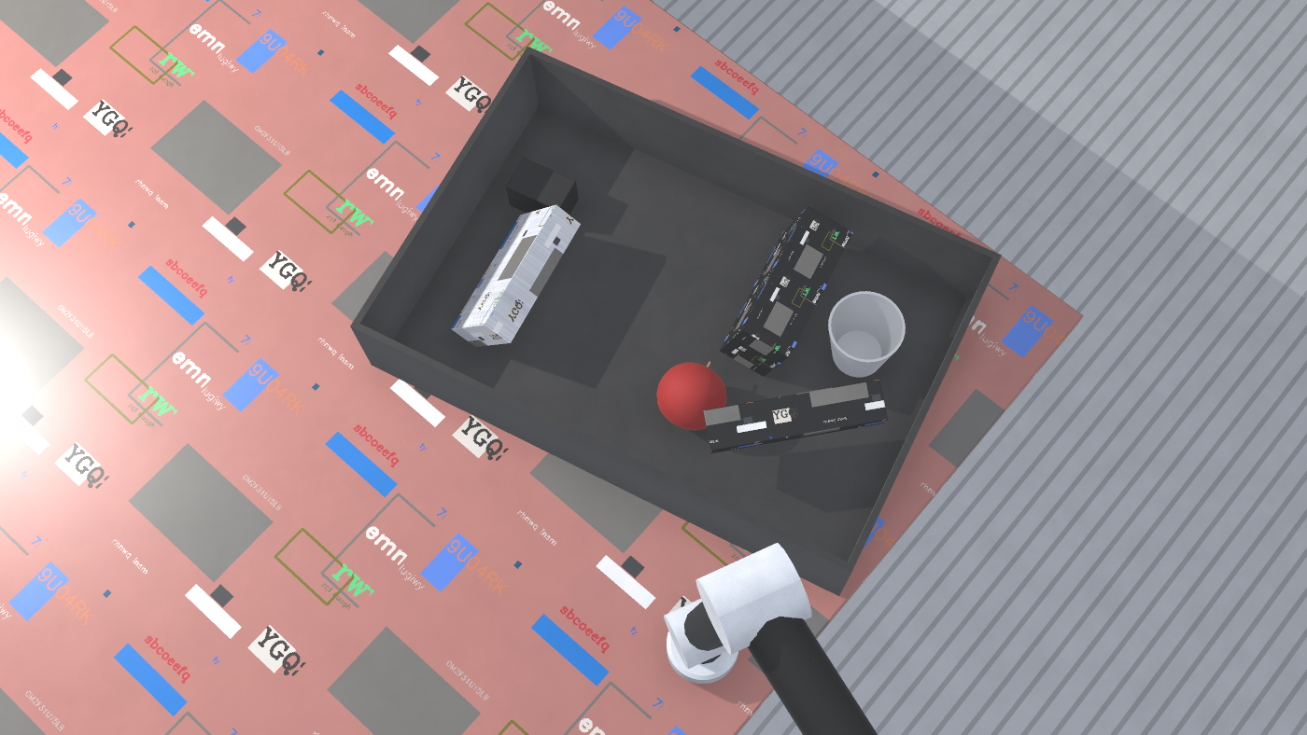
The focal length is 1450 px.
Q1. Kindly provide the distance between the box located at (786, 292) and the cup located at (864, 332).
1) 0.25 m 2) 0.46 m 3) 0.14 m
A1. 3

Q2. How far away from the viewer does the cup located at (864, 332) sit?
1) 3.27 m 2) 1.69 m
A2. 2

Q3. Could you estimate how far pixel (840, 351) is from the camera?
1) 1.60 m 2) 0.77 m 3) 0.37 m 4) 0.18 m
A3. 1

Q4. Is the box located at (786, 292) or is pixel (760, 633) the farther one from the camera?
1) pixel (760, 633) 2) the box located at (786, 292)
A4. 2

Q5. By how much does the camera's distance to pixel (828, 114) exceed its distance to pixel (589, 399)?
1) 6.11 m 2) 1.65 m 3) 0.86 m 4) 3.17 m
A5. 3

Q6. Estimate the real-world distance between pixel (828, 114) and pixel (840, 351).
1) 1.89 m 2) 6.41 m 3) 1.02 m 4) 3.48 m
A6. 3

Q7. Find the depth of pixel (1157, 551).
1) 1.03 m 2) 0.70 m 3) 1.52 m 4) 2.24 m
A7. 4

